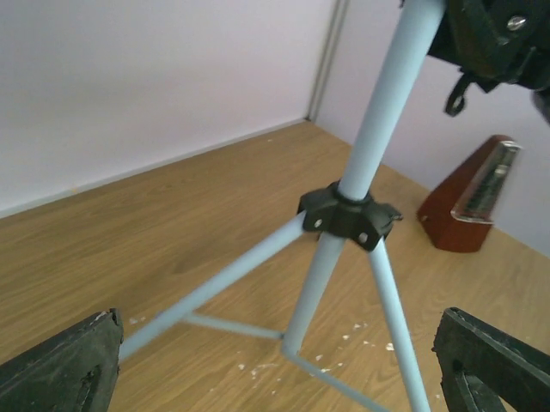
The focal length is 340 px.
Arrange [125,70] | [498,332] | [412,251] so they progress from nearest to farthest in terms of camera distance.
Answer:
1. [498,332]
2. [125,70]
3. [412,251]

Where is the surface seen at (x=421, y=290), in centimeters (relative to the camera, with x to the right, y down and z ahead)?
(22.7, 12.4, 51.4)

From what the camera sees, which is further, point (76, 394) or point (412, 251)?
point (412, 251)

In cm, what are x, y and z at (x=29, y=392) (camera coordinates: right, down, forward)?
(-4.5, 3.4, 6.2)

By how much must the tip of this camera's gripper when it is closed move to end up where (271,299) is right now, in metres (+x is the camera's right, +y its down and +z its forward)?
(-0.004, 0.086, 0.358)

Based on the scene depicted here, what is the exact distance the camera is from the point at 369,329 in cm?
44.4

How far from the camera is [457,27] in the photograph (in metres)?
0.164

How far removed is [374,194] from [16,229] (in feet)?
2.010

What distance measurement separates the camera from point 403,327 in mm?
242

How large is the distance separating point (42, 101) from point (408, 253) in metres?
0.601

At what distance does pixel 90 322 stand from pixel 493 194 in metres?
0.618

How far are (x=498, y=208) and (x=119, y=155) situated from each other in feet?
2.491

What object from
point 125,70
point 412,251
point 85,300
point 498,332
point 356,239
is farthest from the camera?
point 412,251

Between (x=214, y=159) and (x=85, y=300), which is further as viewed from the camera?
(x=214, y=159)

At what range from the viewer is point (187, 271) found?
1.516ft

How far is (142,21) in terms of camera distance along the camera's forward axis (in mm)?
491

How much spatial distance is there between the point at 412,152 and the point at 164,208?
0.574 metres

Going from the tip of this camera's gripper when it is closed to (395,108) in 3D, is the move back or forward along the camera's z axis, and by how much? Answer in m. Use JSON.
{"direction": "forward", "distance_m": 0.092}

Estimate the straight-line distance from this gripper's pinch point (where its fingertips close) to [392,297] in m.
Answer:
0.166

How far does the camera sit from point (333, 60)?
84.9 centimetres

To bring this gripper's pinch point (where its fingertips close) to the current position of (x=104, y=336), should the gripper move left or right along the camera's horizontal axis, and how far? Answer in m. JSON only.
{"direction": "left", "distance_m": 0.044}

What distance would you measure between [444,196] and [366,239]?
0.449 meters

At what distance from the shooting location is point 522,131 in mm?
631

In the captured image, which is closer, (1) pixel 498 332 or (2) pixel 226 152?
(1) pixel 498 332

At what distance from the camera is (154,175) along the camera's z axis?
61.0 cm

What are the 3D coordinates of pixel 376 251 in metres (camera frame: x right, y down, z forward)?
(0.069, 0.028, 0.226)

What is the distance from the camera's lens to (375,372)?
39.9 cm
